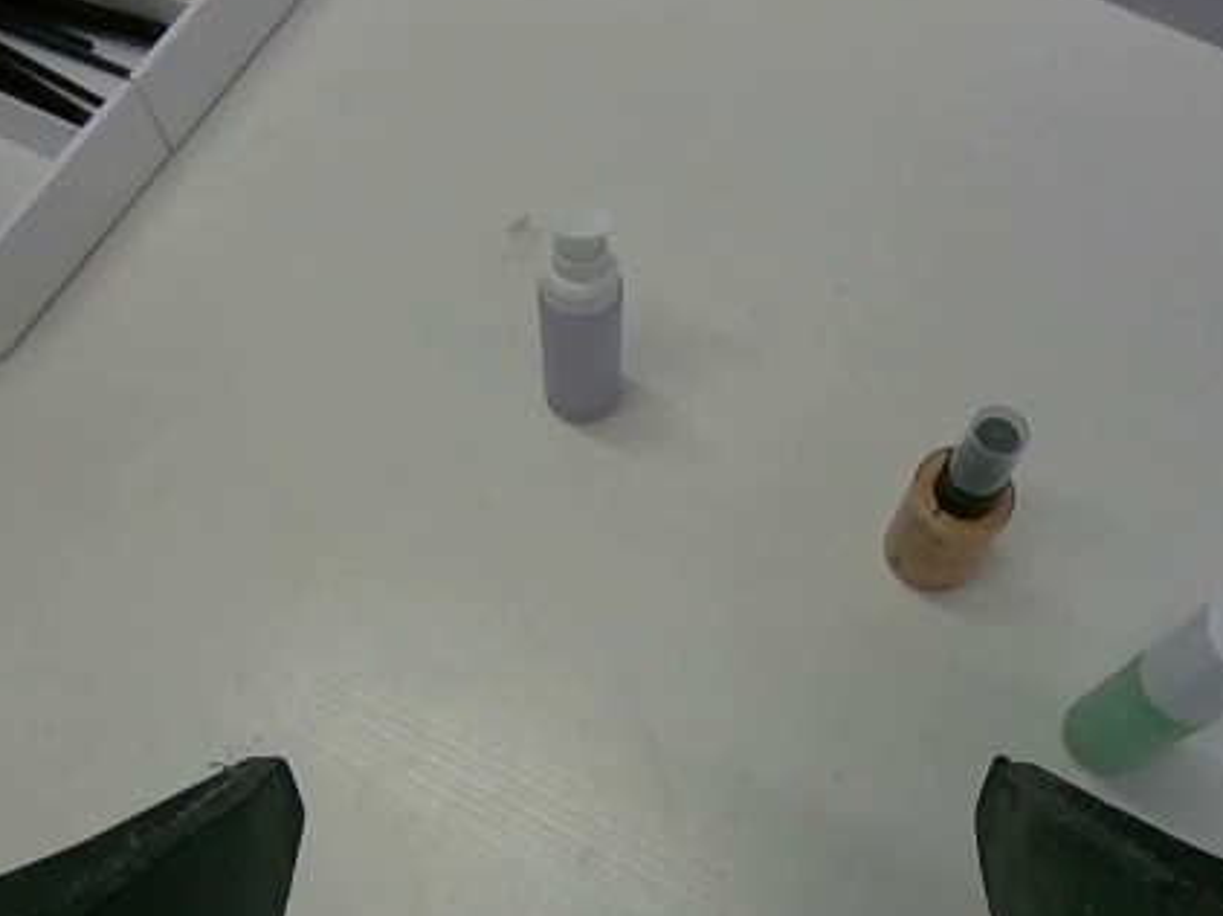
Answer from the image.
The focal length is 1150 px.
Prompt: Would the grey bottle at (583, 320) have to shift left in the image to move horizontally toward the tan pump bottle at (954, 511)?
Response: no

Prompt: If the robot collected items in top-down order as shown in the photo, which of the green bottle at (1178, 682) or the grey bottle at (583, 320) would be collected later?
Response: the green bottle

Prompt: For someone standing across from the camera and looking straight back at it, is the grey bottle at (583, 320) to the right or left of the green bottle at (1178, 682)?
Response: right

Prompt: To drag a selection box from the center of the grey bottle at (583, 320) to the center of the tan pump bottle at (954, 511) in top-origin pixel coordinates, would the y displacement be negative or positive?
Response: positive

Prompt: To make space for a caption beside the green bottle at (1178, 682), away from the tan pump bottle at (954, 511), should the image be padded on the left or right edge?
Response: right

